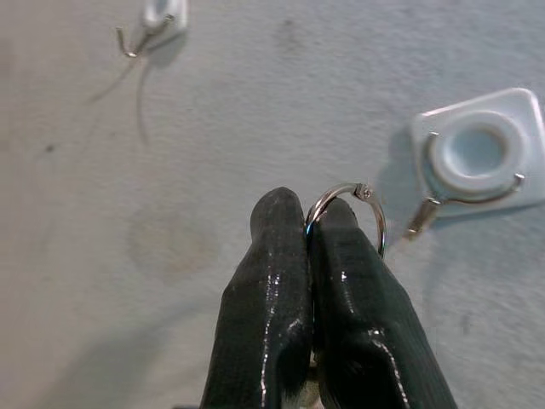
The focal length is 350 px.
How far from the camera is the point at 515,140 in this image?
117mm

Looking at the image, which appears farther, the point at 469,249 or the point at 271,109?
the point at 271,109

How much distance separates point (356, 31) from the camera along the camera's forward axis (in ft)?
0.535

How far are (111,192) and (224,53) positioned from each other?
0.134 meters

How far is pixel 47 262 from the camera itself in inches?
11.82

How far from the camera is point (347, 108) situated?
6.37 inches

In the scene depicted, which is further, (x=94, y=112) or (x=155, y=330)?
(x=94, y=112)

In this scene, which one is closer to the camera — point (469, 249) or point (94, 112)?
point (469, 249)

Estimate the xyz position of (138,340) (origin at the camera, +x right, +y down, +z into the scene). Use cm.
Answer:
(-8.8, 9.3, 22.6)

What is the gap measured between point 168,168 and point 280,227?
0.170m

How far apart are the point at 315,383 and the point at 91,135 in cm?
28.2

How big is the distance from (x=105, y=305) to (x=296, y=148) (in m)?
0.184

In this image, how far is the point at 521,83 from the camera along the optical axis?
0.403 feet

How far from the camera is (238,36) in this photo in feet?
0.671

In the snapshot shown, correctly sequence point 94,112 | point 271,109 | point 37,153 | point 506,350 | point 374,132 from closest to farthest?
point 506,350 < point 374,132 < point 271,109 < point 94,112 < point 37,153

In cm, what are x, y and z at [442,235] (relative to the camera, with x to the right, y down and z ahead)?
(6.6, 1.4, 13.2)

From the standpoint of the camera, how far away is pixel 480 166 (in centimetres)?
12.6

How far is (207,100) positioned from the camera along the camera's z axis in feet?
0.700

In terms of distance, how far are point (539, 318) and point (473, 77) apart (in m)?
0.089

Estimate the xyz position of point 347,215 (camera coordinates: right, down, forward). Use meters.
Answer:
(0.020, 0.004, 0.090)

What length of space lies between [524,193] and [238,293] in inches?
4.30

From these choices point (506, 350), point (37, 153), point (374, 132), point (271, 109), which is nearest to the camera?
point (506, 350)

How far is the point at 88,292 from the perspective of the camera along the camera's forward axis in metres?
0.262
